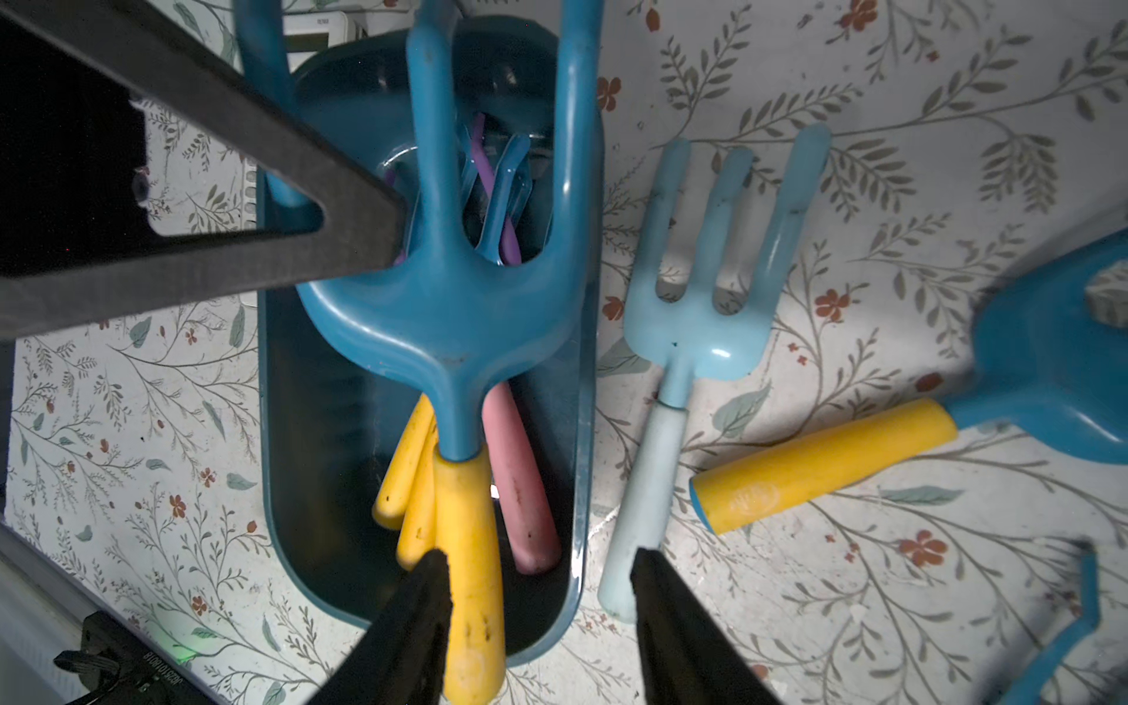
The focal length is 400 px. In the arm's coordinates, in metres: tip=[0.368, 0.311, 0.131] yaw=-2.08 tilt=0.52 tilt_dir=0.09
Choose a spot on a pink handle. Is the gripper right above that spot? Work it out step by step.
Pink handle: at (534, 541)
Going straight down, the gripper lands at: (622, 439)
Gap right in the image ≈ -0.040 m
Gap up in the image ≈ -0.047 m
Image right, in the arm's axes = (cos(yaw), sin(yaw)) = (cos(-2.08), sin(-2.08)) = (-0.487, -0.873)
Image up, in the arm's axes = (-sin(yaw), cos(yaw)) = (0.873, -0.487)
Move = gap right · image right + gap up · image up = -0.040 · (-0.487, -0.873) + (-0.047) · (0.873, -0.487) = (-0.022, 0.058) m
Goal = tip + move = (0.368, 0.311) + (-0.022, 0.058) = (0.346, 0.369) m
Length of the move = √((-0.022)² + 0.058²) = 0.062 m
Lined up (within 0.02 m)? 0.062 ≥ 0.02, so no
